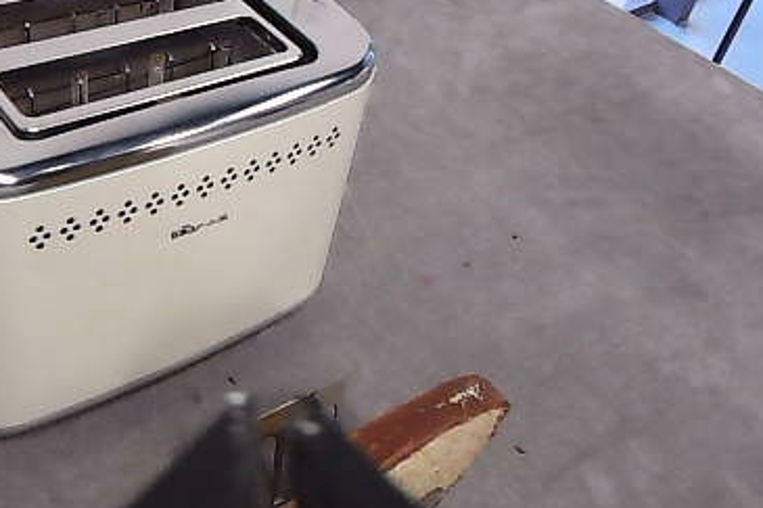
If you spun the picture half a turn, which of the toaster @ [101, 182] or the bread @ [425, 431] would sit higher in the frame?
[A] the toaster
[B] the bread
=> B
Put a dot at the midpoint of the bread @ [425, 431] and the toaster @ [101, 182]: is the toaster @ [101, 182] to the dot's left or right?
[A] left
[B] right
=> A
